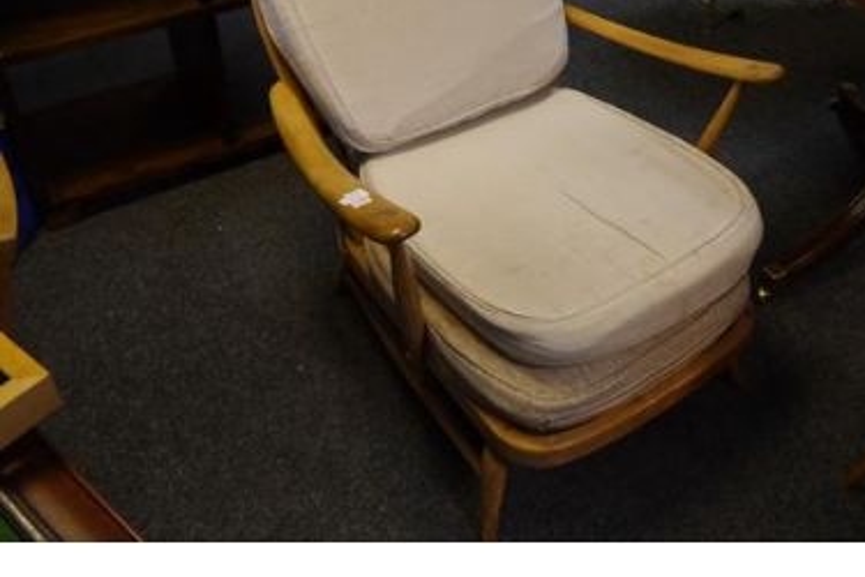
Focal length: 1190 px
### Say the depth of the beige seat cushion at [568, 229]. Report lengths in metres.
1.53 m.

### How far is the light wood chair frame at [409, 315] from where the picture was taken? Report lengths in metres.
1.49 m.

### Distance between the light wood chair frame at [409, 315] and the beige seat cushion at [568, 229] please
Report lengths in metres.
0.23 m.

### At what distance from the camera does pixel [326, 107] appear? Report lengths in metres.
1.60 m.

